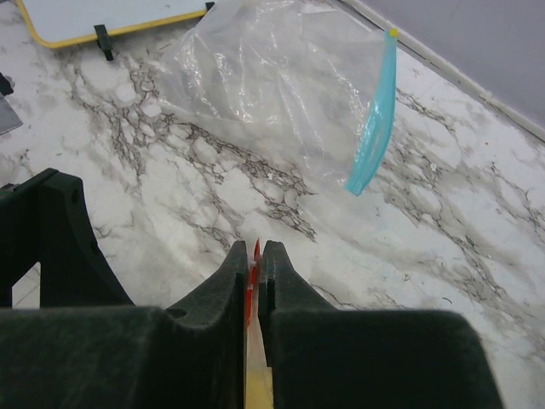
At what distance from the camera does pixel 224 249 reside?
0.348 m

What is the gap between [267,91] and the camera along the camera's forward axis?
32.7 centimetres

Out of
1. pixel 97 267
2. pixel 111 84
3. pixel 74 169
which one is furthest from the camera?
pixel 111 84

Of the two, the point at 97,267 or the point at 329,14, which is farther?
the point at 329,14

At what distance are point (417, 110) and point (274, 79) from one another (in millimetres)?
234

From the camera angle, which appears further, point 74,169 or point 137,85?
point 137,85

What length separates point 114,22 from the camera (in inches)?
16.76

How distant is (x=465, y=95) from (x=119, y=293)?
50.5cm

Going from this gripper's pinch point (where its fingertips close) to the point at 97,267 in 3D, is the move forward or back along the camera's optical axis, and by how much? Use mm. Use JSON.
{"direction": "forward", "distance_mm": 34}

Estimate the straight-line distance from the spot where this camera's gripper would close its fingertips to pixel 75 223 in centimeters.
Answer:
10.0

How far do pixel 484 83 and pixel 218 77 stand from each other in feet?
1.332

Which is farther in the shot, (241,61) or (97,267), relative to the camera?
(241,61)

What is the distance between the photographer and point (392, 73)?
12.59 inches

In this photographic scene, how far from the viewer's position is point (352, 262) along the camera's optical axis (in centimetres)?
35.4

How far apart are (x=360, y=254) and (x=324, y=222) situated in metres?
0.052

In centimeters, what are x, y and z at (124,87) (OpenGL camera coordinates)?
(-19.1, 15.2, -42.6)

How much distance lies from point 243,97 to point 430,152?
252mm

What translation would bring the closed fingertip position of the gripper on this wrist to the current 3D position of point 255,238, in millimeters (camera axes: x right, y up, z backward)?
(-12, -16, -207)

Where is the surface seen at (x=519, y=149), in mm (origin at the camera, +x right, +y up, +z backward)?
(328, 75, -441)

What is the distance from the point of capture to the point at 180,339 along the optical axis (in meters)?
0.036

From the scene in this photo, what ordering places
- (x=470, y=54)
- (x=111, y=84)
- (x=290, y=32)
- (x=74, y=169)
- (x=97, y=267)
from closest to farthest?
1. (x=97, y=267)
2. (x=290, y=32)
3. (x=74, y=169)
4. (x=111, y=84)
5. (x=470, y=54)

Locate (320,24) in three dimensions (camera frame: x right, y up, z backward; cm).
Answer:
(4.8, 18.7, -34.2)

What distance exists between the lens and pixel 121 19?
0.428 metres

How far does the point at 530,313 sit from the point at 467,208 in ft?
0.412

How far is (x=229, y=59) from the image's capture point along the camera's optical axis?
0.321 metres

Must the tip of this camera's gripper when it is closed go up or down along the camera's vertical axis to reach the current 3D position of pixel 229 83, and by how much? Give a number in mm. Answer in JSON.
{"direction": "up", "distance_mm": 136}

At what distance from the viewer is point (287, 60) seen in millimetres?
334
